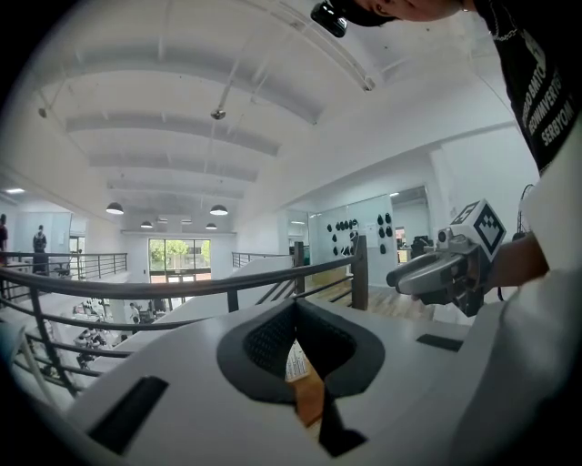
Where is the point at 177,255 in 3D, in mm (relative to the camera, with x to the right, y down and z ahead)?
(-5561, 1135, 5477)

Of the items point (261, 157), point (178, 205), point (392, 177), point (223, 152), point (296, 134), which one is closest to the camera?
point (392, 177)

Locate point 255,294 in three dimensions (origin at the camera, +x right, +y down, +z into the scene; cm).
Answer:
(-66.2, 110.2, 225.3)

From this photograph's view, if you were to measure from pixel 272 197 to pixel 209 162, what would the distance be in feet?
7.686

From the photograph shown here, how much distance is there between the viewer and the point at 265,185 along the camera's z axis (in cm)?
407.0

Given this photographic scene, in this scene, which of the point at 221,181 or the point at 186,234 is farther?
the point at 186,234

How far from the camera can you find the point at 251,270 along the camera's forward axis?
2.325 m

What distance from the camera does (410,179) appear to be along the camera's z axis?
7.309 feet

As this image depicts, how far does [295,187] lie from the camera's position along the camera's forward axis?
9.796 ft

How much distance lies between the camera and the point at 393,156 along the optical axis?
138.6 cm

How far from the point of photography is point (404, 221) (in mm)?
5348

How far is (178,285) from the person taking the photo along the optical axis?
574mm

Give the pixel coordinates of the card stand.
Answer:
(296,361)

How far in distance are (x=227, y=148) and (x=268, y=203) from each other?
6.243 ft

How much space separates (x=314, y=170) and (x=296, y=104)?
4.474ft

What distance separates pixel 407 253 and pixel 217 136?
8.249m

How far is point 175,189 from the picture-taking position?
4.094m

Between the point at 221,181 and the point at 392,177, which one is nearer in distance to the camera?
the point at 392,177
